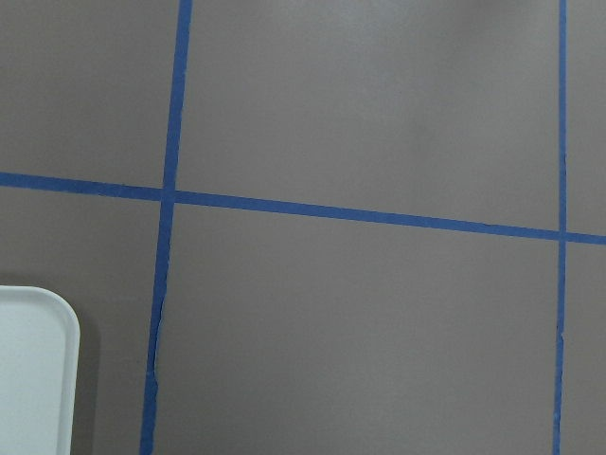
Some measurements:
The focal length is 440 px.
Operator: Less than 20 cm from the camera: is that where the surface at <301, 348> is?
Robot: no
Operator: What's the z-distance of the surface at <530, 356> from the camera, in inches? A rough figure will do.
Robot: The camera is 18 in from the surface at <530, 356>.
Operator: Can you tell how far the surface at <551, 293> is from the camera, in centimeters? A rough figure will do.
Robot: Looks like 46 cm.
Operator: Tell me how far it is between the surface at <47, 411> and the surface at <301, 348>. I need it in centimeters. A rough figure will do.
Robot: Estimated: 19 cm.
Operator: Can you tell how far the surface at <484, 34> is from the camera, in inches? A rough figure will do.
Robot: 18 in from the camera.
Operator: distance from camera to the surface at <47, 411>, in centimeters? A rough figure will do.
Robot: It's roughly 31 cm from the lens.
